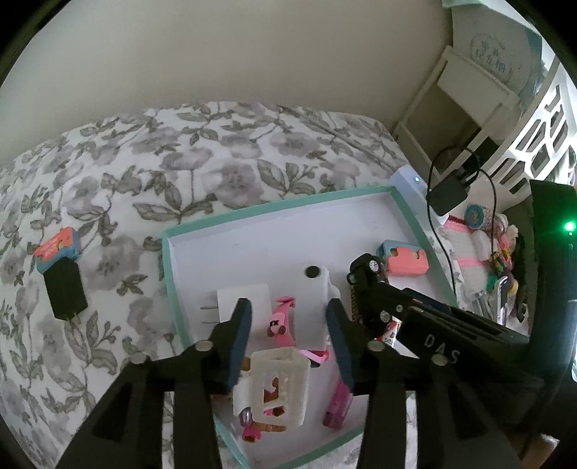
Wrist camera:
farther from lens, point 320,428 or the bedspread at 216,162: the bedspread at 216,162
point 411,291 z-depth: 16.9 centimetres
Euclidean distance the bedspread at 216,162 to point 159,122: 15.0 centimetres
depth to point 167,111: 28.6 centimetres
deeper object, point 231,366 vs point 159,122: point 159,122
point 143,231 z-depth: 19.8 centimetres
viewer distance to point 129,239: 19.1 centimetres
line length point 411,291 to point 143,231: 26.8 centimetres
